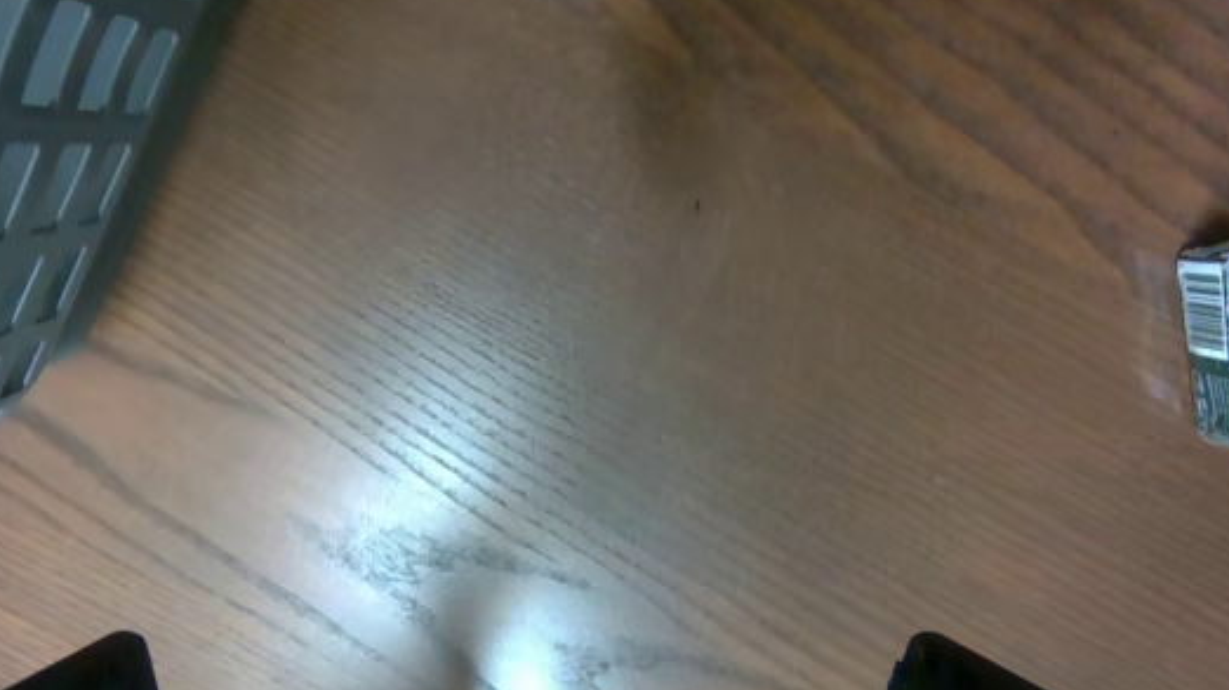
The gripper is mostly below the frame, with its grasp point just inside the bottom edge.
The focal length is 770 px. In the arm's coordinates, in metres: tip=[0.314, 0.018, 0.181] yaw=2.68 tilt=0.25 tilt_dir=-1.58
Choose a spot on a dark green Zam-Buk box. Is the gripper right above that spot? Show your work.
Dark green Zam-Buk box: at (1220, 269)
Where the gripper would land: (571, 379)
Gap right in the image ≈ 0.197 m
Gap up in the image ≈ 0.046 m
Image right, in the arm's axes = (cos(yaw), sin(yaw)) = (cos(2.68), sin(2.68)) = (-0.895, 0.445)
Image up, in the arm's axes = (-sin(yaw), cos(yaw)) = (-0.445, -0.895)
Move = gap right × image right + gap up × image up = 0.197 × (-0.895, 0.445) + 0.046 × (-0.445, -0.895) = (-0.197, 0.046) m
Target = tip + move = (0.314, 0.018) + (-0.197, 0.046) = (0.117, 0.064) m
Distance to move = √((-0.197)² + 0.046²) = 0.202 m
Lined up (within 0.02 m)? 0.202 ≥ 0.02, so no
